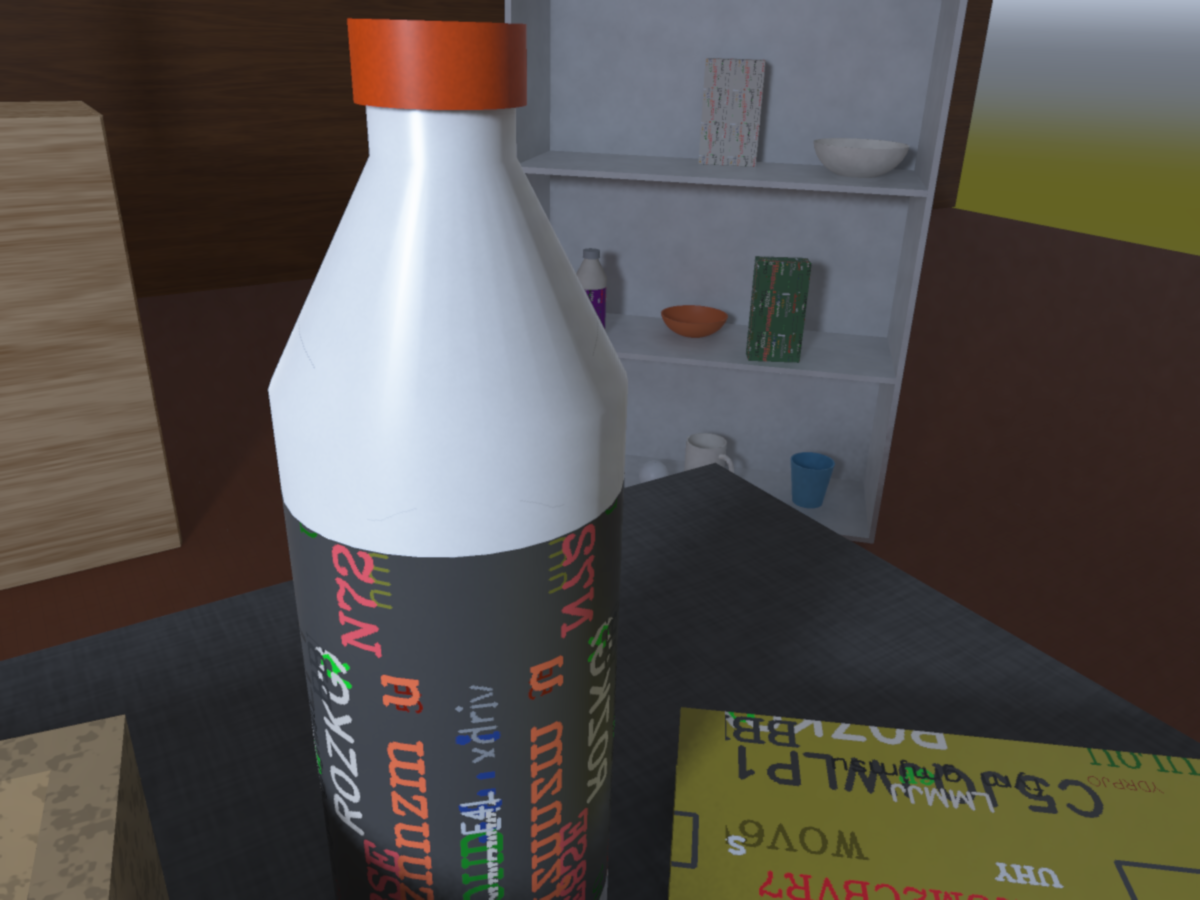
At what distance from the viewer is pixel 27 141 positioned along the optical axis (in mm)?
1236

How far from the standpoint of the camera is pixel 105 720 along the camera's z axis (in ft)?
0.637

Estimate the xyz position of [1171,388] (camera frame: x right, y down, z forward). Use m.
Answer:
(1.493, -0.161, 2.408)

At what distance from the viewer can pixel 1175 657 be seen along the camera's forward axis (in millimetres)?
1352

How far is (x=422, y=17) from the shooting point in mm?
3078

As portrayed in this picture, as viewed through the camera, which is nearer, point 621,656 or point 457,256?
point 457,256

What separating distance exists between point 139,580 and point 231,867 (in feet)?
4.498

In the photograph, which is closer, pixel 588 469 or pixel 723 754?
pixel 588 469

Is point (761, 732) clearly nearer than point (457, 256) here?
No

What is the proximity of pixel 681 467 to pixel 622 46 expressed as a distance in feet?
2.610

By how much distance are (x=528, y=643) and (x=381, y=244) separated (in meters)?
0.077

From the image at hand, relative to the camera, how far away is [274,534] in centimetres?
160.6

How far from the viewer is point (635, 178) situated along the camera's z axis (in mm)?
1465

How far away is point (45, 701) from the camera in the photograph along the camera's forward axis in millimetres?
309

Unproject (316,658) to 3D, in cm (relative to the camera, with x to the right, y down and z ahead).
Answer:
(-5.6, 4.2, 18.4)

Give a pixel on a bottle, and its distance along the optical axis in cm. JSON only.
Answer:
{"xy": [454, 498], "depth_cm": 15.6}

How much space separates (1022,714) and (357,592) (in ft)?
0.818

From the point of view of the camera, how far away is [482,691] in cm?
17.4
